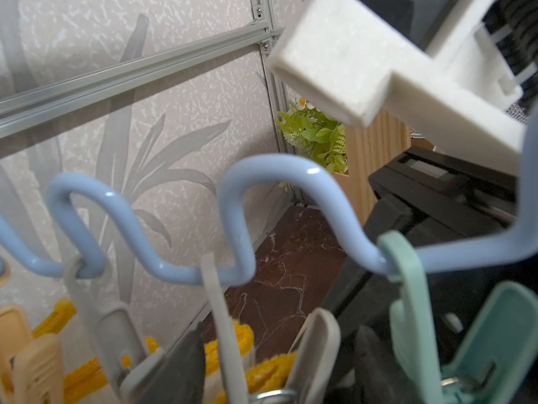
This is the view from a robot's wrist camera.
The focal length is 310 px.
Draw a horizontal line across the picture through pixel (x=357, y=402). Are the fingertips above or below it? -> above
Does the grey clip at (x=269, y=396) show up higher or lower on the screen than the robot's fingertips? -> lower
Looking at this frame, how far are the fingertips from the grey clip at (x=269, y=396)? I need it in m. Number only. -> 0.015
